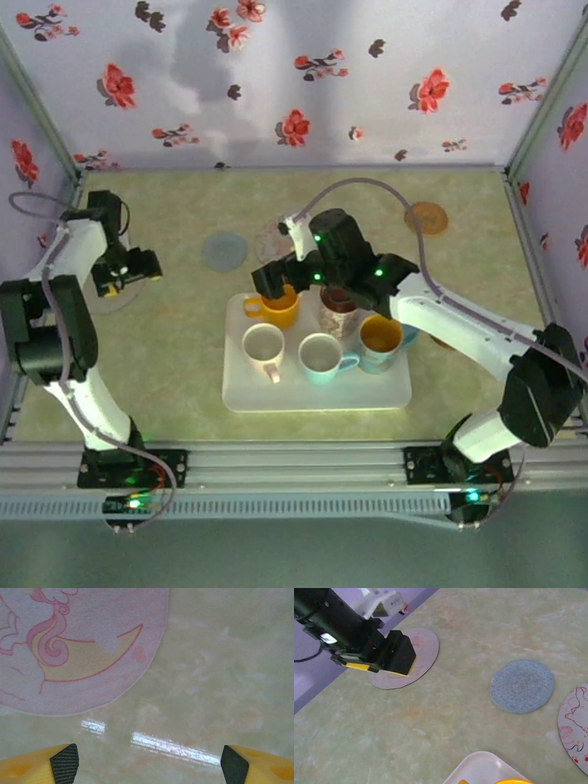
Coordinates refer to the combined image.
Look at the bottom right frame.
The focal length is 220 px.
What does the blue-grey coaster @ (522, 685) measure across? Answer in millimeters. Reply in plain English. The true width of the blue-grey coaster @ (522, 685) is 105 mm.
